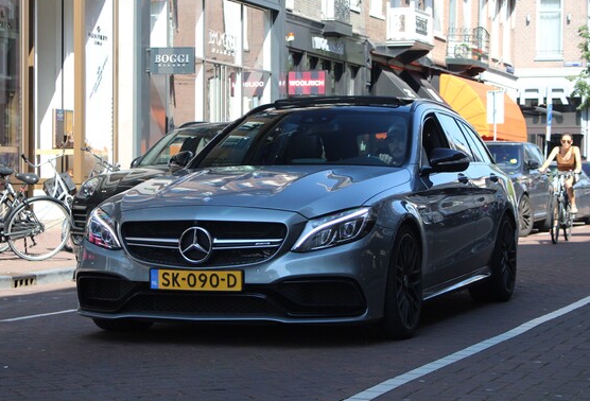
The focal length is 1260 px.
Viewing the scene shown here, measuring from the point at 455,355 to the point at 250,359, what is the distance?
1.25m

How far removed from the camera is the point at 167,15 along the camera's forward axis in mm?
26053

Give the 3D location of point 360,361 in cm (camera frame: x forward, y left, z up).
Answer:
(737, -38, -94)

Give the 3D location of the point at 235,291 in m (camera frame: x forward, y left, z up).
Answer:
(7.49, 0.36, -0.54)

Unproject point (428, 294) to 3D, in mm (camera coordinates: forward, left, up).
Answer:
(8763, -927, -654)

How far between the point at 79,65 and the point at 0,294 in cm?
1109

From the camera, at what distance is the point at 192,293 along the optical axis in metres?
7.53

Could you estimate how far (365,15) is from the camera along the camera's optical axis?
120 ft

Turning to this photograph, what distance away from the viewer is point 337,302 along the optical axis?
7652mm

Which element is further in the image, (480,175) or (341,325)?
(480,175)

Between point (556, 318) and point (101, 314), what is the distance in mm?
3617

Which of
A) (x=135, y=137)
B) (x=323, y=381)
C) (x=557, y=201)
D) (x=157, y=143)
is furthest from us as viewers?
(x=135, y=137)

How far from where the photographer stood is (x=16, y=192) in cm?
1470

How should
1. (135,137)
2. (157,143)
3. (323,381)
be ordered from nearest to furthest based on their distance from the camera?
(323,381)
(157,143)
(135,137)

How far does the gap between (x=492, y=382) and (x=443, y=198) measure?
2627 millimetres

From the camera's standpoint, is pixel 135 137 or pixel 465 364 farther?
pixel 135 137

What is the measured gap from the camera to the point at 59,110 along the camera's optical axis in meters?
22.6

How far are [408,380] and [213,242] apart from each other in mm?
1534

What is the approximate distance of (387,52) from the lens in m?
37.8

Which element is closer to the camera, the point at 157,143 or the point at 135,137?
the point at 157,143

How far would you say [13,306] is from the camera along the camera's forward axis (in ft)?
35.6

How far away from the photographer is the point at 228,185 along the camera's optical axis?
317 inches

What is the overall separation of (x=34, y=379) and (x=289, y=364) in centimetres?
145
